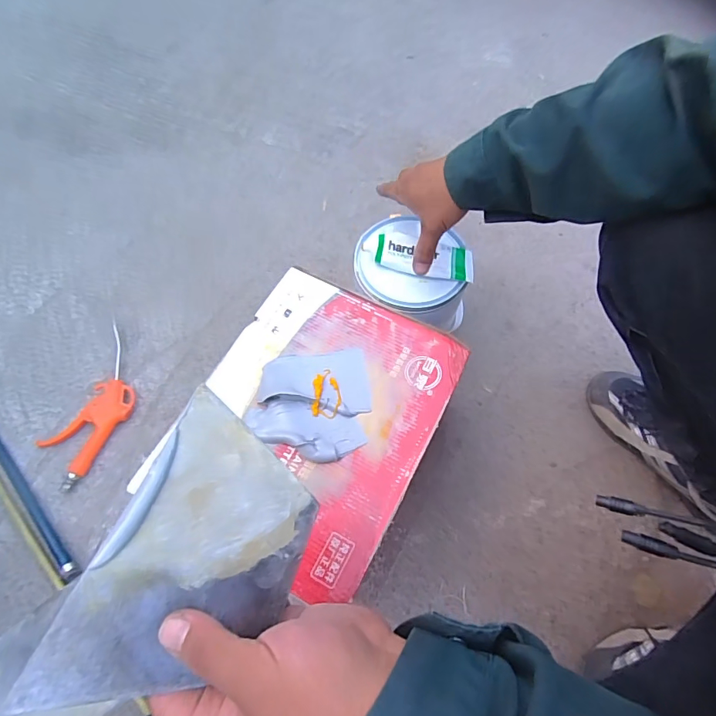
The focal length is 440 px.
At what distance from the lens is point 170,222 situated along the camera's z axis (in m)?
0.814

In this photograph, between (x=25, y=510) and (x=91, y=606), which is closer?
(x=91, y=606)

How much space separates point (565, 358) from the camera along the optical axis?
0.715m

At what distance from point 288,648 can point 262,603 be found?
0.056m

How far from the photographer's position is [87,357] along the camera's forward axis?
70.7 cm

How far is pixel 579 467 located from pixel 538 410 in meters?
0.098

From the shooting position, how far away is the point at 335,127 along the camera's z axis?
3.074ft

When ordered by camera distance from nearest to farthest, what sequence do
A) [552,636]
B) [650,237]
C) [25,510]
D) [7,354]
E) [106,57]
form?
[650,237] → [552,636] → [25,510] → [7,354] → [106,57]

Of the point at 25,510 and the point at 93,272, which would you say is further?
the point at 93,272

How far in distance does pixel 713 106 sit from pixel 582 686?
1.245 ft

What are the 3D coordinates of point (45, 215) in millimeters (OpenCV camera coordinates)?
(-575, -262, 829)

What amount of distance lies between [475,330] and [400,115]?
0.546 m

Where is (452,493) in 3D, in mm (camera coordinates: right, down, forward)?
(133, 190, 617)

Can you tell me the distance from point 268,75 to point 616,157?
35.42 inches

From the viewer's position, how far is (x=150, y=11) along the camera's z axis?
3.501 feet

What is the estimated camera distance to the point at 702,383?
1.311ft

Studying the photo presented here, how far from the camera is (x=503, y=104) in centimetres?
98.3

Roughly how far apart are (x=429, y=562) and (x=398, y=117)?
2.866 ft

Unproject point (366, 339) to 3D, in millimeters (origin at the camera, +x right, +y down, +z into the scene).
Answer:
(11, -21, 521)

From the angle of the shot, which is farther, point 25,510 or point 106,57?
point 106,57

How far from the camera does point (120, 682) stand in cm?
22.2

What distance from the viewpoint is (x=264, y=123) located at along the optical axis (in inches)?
37.45

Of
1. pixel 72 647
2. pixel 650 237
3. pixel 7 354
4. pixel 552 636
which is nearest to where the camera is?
pixel 72 647
